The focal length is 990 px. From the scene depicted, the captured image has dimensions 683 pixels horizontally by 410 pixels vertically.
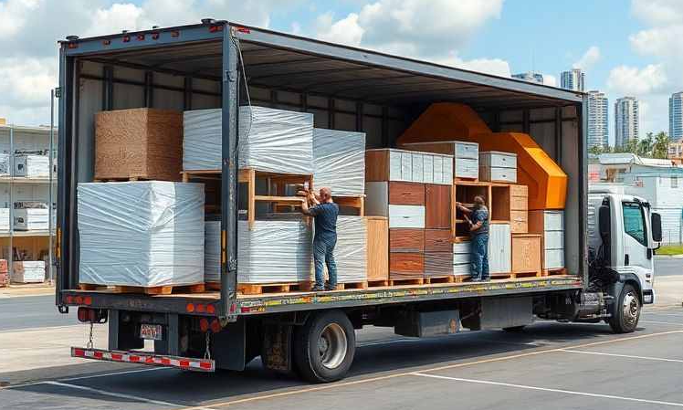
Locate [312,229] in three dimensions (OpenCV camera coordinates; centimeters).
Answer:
(-34, 29, 1169)

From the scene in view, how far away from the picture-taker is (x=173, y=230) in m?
10.8

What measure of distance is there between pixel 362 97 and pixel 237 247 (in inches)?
244

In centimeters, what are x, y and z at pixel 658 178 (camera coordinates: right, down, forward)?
(2438, -203, 7563)

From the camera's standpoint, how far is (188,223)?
11.0 metres

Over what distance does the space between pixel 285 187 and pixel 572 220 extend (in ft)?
18.8

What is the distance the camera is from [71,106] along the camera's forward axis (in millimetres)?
11777

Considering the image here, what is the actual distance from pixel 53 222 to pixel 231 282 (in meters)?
27.6

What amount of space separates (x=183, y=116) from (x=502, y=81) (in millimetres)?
5140

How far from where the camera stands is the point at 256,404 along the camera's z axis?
10.3m

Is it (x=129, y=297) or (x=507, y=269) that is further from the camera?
(x=507, y=269)

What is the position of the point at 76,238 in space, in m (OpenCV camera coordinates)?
(-3.22, 0.41, 11.99)

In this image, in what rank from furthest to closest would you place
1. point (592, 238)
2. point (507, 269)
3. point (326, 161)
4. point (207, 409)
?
1. point (592, 238)
2. point (507, 269)
3. point (326, 161)
4. point (207, 409)

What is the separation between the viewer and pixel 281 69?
1317cm

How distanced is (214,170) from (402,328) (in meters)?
3.92

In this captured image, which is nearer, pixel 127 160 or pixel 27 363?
pixel 127 160

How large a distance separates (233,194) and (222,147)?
1.68ft

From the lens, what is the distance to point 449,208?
1402cm

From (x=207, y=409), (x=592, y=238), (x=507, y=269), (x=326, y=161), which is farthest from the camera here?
(x=592, y=238)

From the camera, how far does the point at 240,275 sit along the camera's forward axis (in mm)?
10726

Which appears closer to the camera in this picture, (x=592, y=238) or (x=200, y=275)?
(x=200, y=275)

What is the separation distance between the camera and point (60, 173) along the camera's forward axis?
11.8m

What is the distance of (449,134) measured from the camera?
53.9ft
